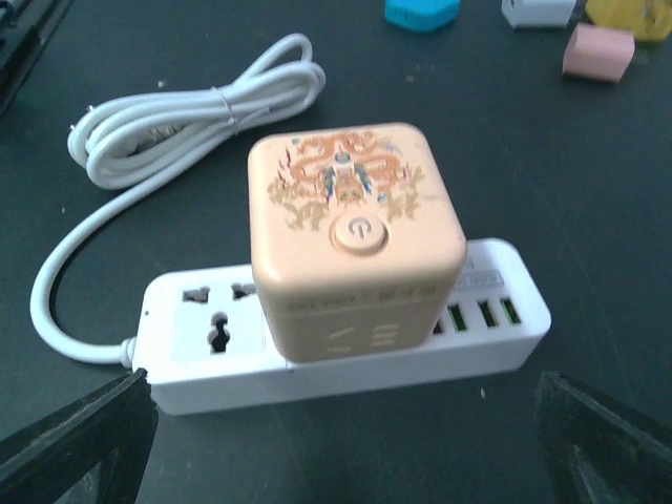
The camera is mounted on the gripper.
Operator: How far back from the lens is the beige cube socket seen at <360, 242>? [inches] Answer in a sentence.
Robot: The range from the camera to the beige cube socket seen at <360, 242> is 4.0 inches.
Operator: Does the beige cube socket seen at <360, 242> measure less than 0.9 inches from side to side? Reply YES or NO.
Robot: NO
Operator: How far is the white power strip seen at <496, 319> from me, looking through this camera? [inches] Answer in a sentence.
Robot: The distance between the lens and the white power strip seen at <496, 319> is 6.2 inches.
